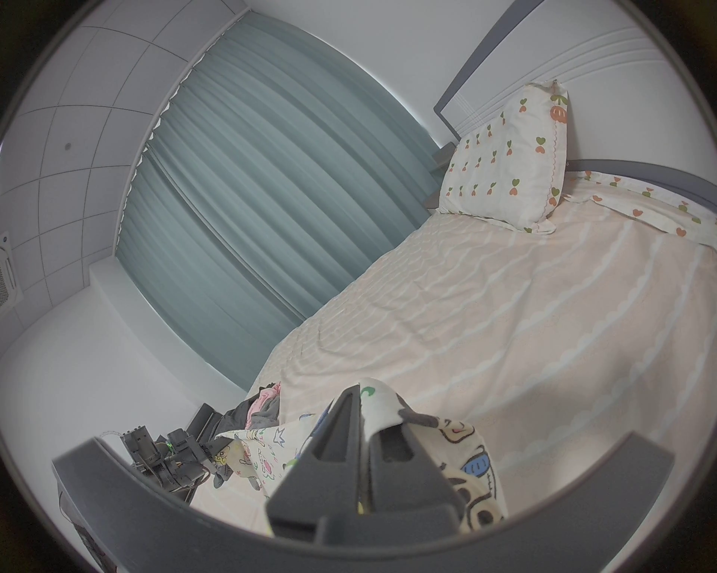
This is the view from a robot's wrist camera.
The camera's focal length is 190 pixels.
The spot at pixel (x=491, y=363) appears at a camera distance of 23.9 cm.
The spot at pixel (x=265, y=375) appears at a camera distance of 111.3 cm.
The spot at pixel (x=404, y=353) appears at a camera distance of 40.5 cm.
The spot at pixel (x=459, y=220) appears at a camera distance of 68.4 cm.
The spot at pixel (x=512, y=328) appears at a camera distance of 25.0 cm.
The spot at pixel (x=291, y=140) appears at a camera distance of 111.1 cm.
